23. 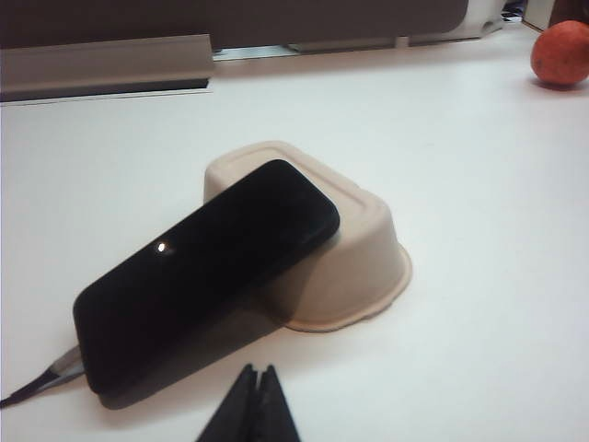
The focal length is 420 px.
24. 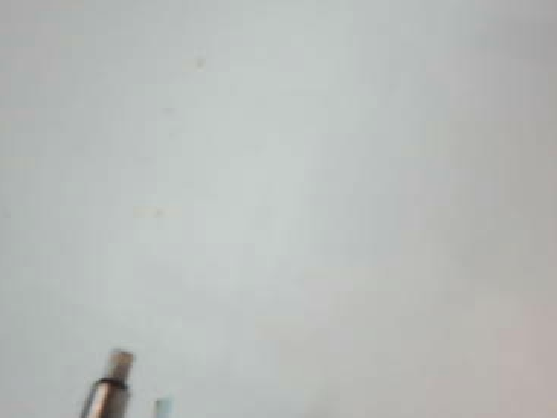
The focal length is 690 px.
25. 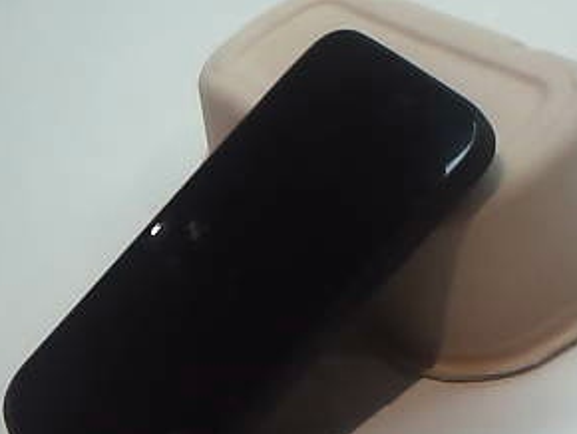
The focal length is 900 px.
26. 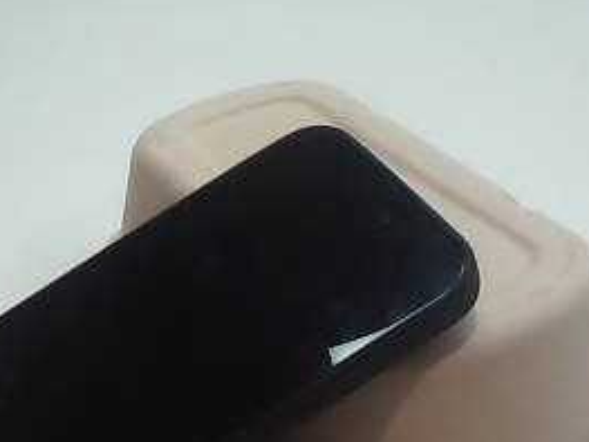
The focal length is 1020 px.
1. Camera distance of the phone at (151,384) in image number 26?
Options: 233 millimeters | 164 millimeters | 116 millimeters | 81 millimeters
233 millimeters
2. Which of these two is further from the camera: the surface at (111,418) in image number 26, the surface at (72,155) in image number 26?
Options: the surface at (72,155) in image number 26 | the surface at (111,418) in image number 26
the surface at (72,155) in image number 26
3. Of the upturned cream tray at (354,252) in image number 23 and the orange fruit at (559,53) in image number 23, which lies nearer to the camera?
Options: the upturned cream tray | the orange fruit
the upturned cream tray
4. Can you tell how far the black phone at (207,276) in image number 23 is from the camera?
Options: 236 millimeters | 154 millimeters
236 millimeters
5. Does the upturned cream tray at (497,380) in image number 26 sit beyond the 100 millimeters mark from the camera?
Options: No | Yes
Yes
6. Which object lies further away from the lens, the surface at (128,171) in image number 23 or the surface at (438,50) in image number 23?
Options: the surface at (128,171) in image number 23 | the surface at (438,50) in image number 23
the surface at (438,50) in image number 23
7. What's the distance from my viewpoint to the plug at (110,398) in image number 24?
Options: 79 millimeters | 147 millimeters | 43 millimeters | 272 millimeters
147 millimeters
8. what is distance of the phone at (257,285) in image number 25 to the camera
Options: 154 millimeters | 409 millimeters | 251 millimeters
251 millimeters
